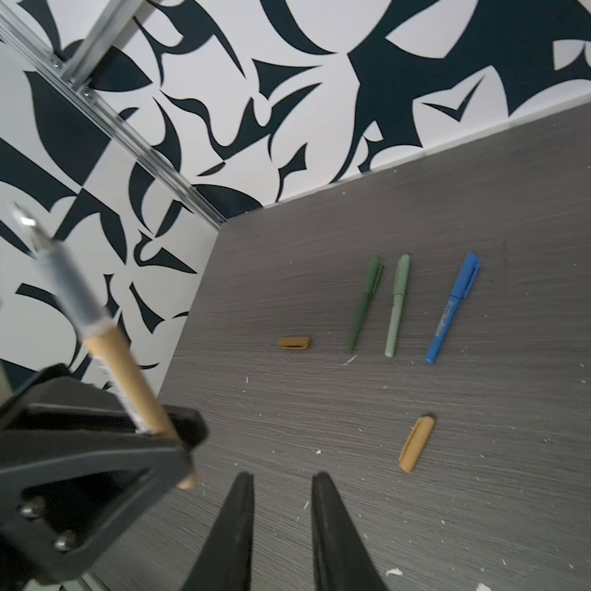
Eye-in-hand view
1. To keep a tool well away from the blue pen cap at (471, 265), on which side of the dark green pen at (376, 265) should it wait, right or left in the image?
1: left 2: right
1
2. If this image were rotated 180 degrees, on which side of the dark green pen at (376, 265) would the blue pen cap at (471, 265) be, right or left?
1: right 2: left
2
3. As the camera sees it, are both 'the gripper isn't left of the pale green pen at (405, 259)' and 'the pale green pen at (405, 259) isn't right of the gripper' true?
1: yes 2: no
2
